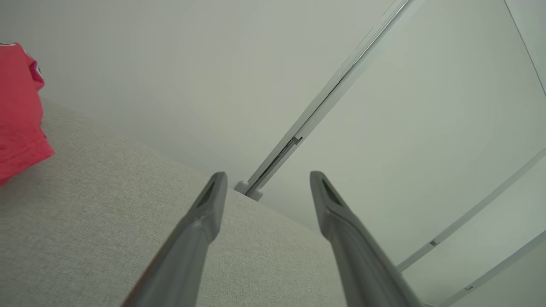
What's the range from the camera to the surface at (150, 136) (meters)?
Looks like 0.677 m.
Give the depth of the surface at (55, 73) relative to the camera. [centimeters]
About 55.0 cm.
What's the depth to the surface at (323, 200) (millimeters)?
It's about 84 mm away.
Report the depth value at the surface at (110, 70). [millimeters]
About 570 mm from the camera.
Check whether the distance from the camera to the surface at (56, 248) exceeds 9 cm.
yes
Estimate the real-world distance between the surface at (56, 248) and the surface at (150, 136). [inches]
They're about 22.3 in apart.
